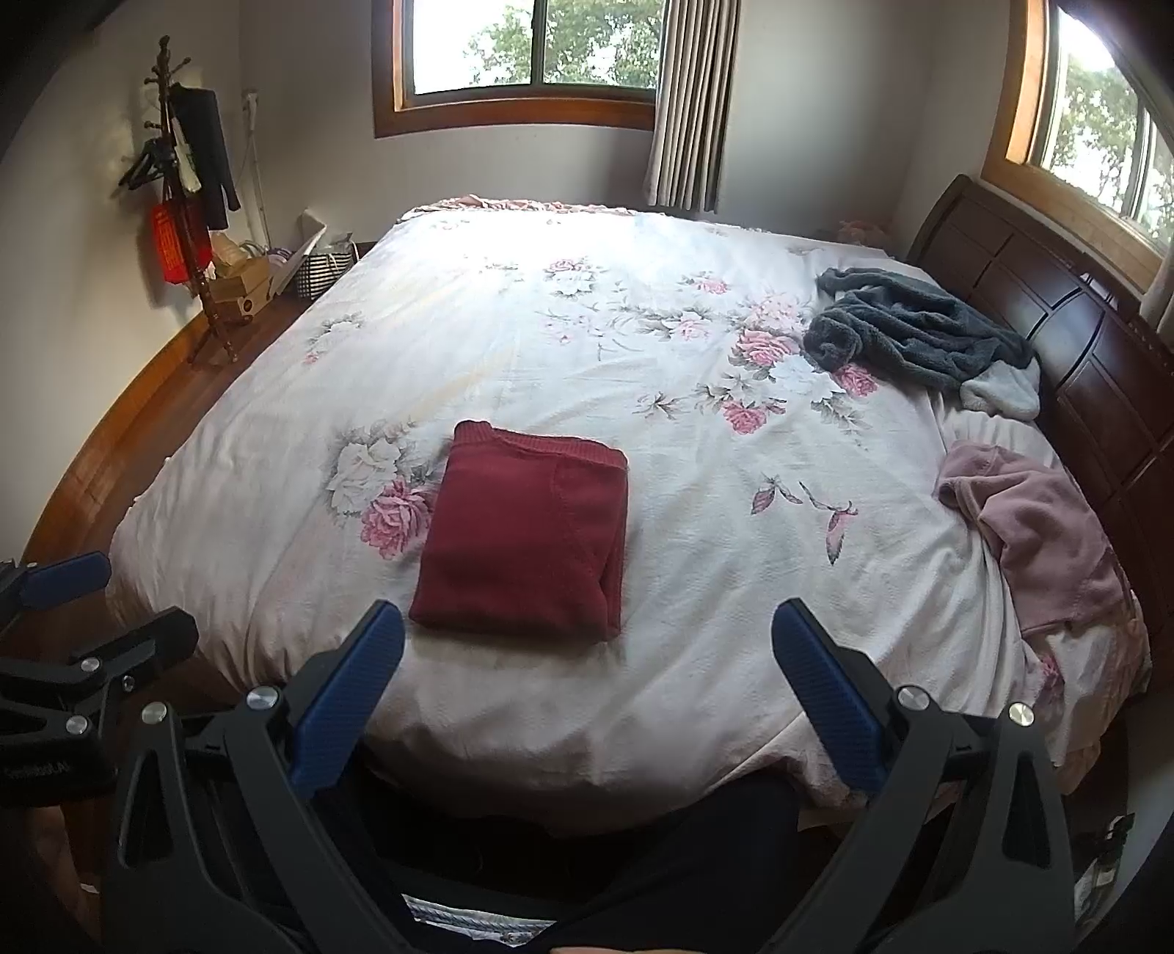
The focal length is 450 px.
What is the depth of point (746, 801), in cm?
35.6
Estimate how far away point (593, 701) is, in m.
0.428
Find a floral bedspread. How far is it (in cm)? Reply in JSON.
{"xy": [514, 331], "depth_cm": 90.8}
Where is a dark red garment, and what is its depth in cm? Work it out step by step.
Location: (525, 540)
Edge pixels: (430, 521), (625, 545)
Apparent size = sqrt((625 - 430)**2 + (545 - 521)**2) = 196 px
Physical size ~ 23.8 cm
Distance = focal length * physical size / apparent size = 450 * 23.8 / 196 = 54.6 cm
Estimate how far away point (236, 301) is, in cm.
171.3
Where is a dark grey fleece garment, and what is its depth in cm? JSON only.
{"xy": [918, 335], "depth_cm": 80.9}
